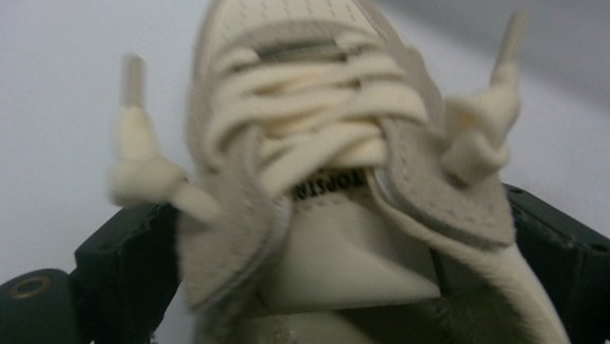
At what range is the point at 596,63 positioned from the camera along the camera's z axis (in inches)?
5.18

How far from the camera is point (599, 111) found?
12.5 cm

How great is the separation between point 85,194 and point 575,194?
0.173m

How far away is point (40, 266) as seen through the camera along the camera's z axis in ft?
0.395

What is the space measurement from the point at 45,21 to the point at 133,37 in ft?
0.155

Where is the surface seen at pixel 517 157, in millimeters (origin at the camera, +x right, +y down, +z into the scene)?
(74, -5, 122)

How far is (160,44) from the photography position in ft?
0.492

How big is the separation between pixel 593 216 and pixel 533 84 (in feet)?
0.167

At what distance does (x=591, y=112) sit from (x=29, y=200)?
210mm

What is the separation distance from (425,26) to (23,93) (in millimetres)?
173

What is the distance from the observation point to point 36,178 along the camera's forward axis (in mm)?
132

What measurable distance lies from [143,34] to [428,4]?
0.124 metres

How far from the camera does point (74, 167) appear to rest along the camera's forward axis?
133 mm

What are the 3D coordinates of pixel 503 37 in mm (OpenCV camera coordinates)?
(78, -53, 139)

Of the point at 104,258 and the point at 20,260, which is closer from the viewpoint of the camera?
the point at 104,258

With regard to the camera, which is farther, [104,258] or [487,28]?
[487,28]

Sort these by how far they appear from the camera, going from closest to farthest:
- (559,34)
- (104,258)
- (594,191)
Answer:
(104,258)
(594,191)
(559,34)

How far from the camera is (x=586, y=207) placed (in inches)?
4.53

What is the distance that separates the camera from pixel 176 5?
0.157m

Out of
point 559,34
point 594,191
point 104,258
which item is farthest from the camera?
point 559,34

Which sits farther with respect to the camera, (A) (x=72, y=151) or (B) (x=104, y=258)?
(A) (x=72, y=151)

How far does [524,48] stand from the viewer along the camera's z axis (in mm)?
136

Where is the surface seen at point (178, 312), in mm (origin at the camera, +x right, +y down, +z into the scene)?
(-37, 41, 99)
